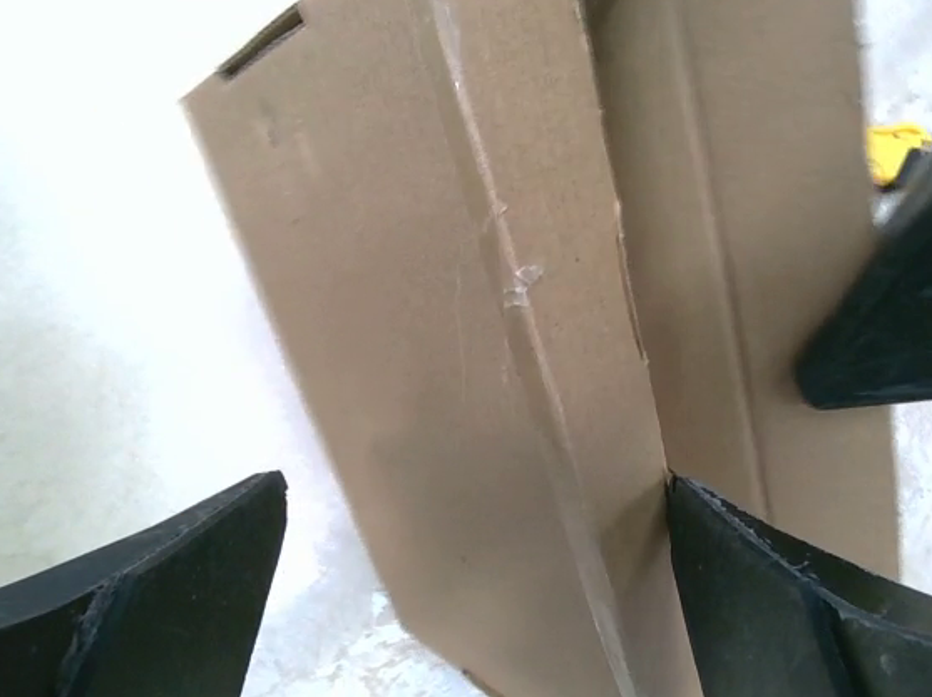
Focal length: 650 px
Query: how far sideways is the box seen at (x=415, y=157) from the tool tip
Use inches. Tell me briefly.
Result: Around 0.3 inches to the left.
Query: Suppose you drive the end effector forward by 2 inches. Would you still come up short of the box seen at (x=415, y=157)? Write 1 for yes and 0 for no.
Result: 0
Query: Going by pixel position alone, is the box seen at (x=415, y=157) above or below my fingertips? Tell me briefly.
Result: In the photo, the box seen at (x=415, y=157) is above the fingertips.
